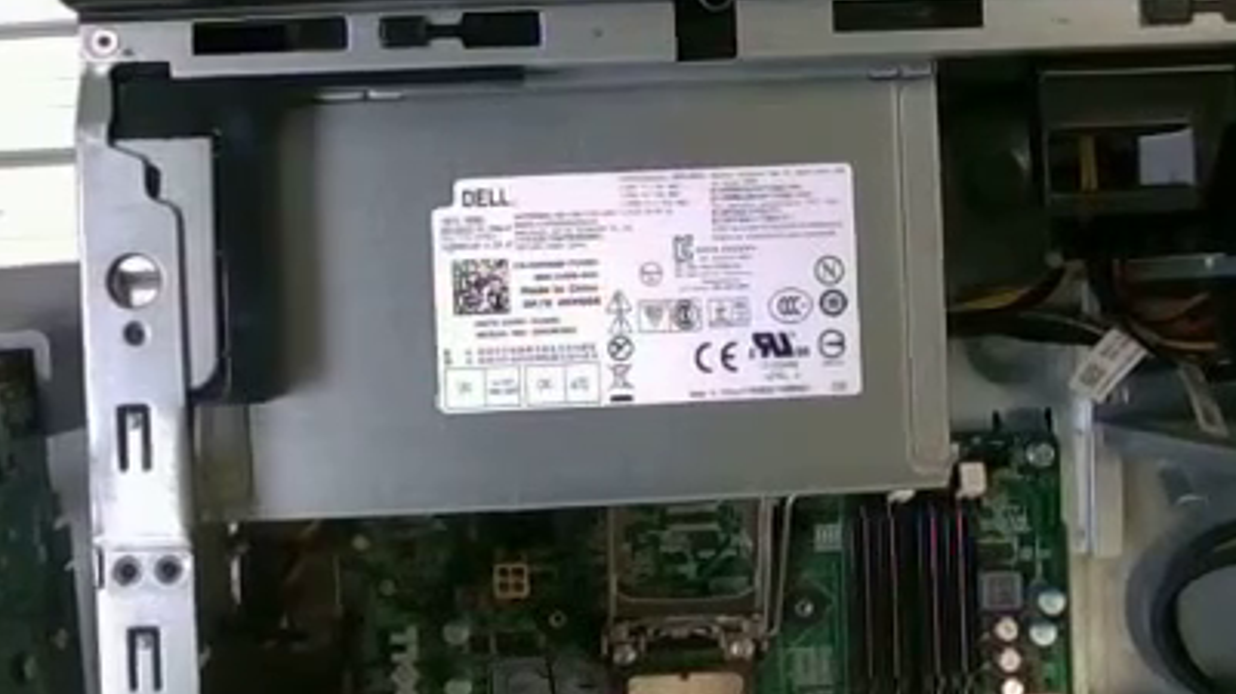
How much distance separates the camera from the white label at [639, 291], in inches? Approximately 8.8 inches
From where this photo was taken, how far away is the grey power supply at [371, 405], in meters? Approximately 0.222 meters
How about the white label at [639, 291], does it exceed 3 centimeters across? Yes
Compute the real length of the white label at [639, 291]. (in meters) Approximately 0.078 meters
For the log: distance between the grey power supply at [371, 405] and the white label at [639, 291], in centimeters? Approximately 5.3 centimeters
